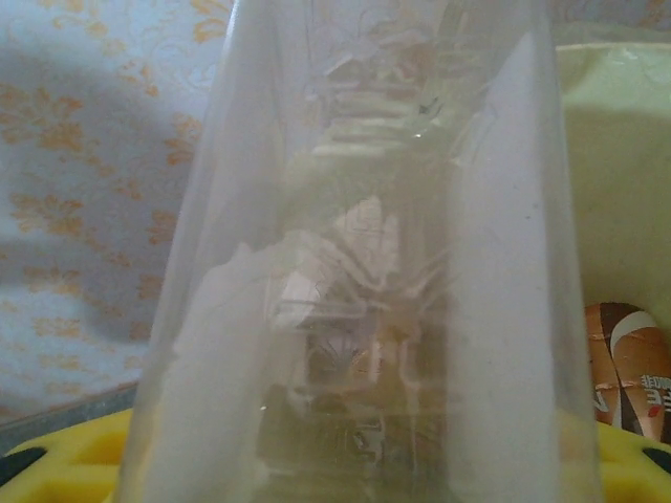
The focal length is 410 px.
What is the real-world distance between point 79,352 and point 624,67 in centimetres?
57.8

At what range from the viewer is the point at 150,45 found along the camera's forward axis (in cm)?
22.0

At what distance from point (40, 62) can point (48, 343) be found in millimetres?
366

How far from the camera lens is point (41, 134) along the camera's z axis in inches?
10.01

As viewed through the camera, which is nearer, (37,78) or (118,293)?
(37,78)

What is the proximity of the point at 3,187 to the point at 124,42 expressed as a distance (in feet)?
0.498

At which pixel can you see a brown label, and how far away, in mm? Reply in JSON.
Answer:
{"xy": [629, 362], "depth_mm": 242}

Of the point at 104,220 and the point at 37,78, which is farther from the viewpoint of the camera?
the point at 104,220

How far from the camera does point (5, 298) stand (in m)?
0.387

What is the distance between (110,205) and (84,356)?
0.291m

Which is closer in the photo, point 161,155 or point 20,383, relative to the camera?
point 161,155

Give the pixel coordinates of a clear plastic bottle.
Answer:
(377, 211)

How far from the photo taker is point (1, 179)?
0.278 m

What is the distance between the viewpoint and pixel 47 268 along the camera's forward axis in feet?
1.183

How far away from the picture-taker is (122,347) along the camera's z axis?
49.4 centimetres

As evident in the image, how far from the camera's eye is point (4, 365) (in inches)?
19.46

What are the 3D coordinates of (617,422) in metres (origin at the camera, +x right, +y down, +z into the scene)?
(0.156, 0.098, 0.228)

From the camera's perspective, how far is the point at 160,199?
31.2cm

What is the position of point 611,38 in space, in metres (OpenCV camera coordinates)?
(0.111, -0.085, 0.165)
